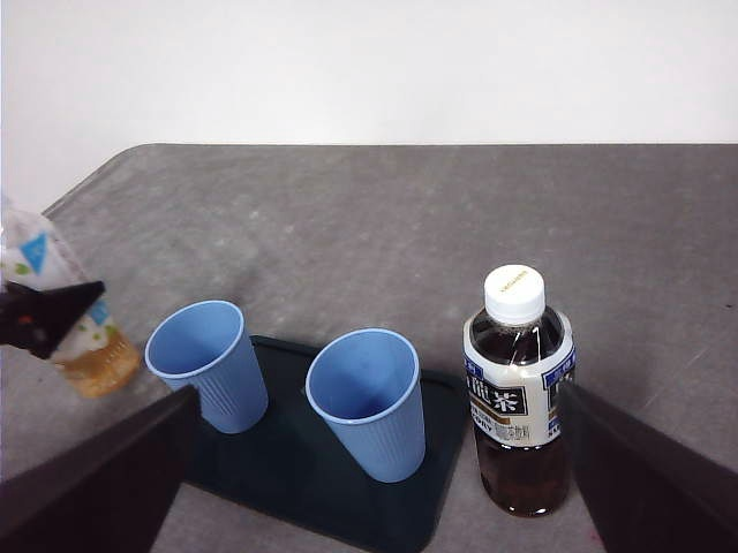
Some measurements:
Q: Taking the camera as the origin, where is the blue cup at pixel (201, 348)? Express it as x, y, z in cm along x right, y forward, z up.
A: [-16.0, 47.1, -6.7]
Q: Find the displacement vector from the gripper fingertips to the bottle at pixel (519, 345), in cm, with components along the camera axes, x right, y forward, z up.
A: [7.4, 15.3, -0.8]
